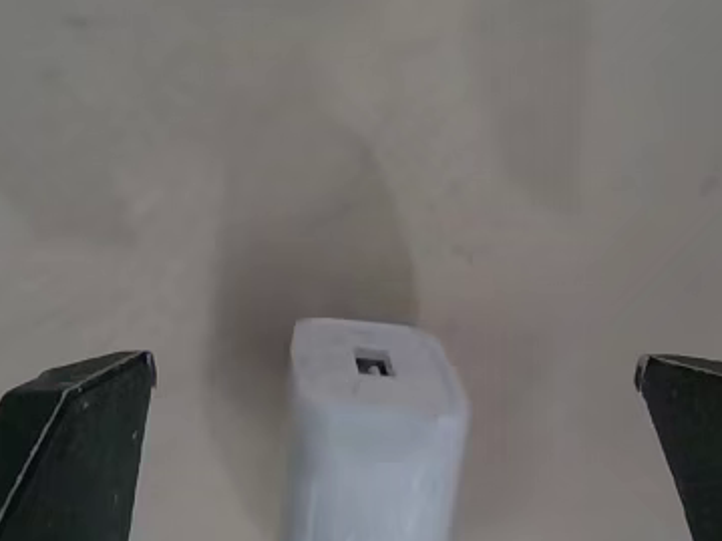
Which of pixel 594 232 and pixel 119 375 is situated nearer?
pixel 119 375

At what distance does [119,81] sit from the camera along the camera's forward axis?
12.1 centimetres

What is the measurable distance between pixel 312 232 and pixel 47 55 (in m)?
0.05

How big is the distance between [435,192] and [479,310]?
0.02 m

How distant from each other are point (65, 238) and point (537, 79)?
0.08m

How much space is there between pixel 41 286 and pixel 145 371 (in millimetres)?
39

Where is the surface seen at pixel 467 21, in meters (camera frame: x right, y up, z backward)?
(0.016, 0.038, -0.123)

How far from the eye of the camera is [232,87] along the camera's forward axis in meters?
0.12

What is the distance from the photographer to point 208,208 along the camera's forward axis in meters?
0.13

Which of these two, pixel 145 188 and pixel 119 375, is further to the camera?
pixel 145 188

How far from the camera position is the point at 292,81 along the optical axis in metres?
0.12

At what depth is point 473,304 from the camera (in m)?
0.13

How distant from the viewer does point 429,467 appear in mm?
107

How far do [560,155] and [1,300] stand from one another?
94mm

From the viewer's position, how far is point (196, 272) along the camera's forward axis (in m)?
0.13

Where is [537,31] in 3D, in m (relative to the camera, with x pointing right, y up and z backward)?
(0.027, 0.037, -0.124)

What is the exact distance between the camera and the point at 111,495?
85 mm

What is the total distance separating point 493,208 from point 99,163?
0.06 metres

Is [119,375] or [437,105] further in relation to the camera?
[437,105]

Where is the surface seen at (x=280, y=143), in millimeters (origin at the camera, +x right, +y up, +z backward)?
(-13, 20, -125)

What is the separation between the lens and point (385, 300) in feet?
0.44
